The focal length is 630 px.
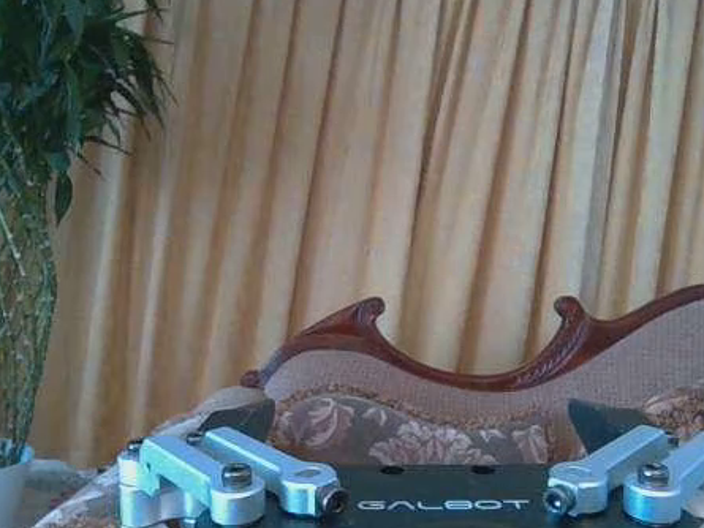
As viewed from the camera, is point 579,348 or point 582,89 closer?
point 579,348

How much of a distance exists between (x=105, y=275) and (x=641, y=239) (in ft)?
6.53

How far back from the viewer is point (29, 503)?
86.14 inches

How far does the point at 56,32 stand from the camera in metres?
1.65

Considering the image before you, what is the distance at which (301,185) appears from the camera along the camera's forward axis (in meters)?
2.33

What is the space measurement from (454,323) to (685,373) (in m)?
0.84

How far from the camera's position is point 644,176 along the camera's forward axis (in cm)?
225.6

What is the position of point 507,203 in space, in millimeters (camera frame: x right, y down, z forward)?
(577, -227, 2288)

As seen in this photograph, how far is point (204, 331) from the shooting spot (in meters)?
2.38

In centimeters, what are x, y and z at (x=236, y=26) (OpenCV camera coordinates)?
(-42.5, -88.3, 233.9)

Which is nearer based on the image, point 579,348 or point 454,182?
point 579,348

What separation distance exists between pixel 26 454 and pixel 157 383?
1.911ft

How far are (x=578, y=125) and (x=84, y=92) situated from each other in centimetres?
163.4

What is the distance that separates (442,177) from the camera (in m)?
2.32

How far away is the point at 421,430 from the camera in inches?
60.29

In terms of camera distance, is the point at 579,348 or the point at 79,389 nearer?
the point at 579,348

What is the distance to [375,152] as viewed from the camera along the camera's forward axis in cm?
232.5

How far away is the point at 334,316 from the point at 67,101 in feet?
2.98

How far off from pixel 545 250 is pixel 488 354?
440 millimetres

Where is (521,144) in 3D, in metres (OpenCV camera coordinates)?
(0.628, -0.444, 2.280)

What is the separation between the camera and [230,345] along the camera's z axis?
2.37m
